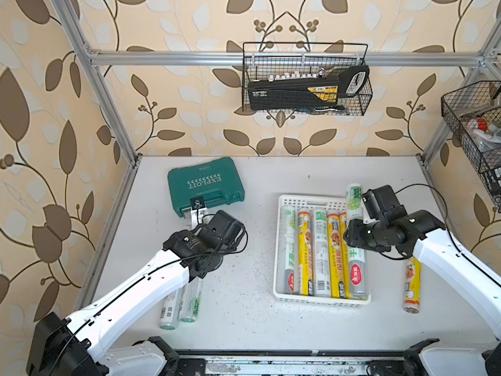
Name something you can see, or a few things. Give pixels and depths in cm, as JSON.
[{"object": "white plastic basket", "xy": [317, 200], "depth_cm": 100.2}, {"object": "green wrap roll", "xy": [358, 278], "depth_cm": 74.8}, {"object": "green white wrap roll", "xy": [321, 226], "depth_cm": 97.5}, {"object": "clear plastic wrap roll", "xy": [169, 319], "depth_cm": 81.0}, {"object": "yellow plastic wrap roll", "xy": [305, 223], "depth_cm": 99.3}, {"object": "clear wrap roll thin", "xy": [190, 293], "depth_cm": 84.7}]
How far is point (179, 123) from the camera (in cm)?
113.4
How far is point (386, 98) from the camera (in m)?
1.05
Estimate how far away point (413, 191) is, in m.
0.73
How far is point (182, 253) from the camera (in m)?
0.54
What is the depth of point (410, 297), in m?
0.85
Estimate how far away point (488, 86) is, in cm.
93.5
